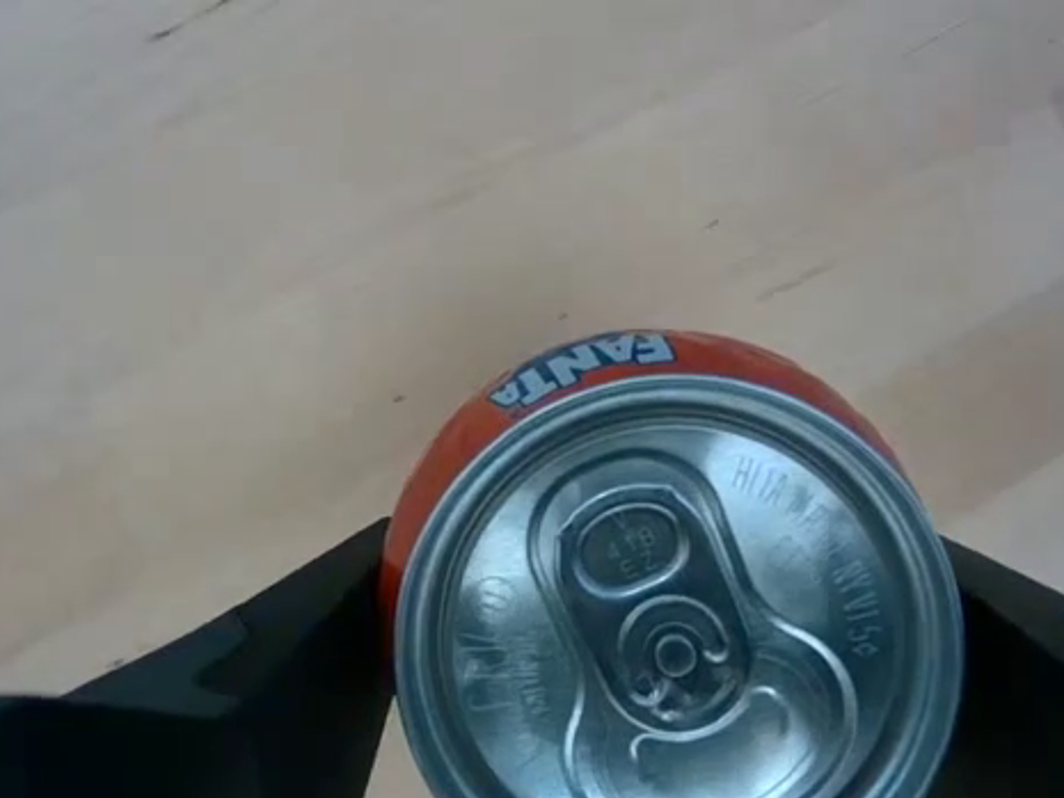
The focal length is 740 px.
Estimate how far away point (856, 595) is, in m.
0.072
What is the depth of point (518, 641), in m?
0.074
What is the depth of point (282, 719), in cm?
6.8
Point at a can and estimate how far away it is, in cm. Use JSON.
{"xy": [669, 591], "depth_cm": 7.3}
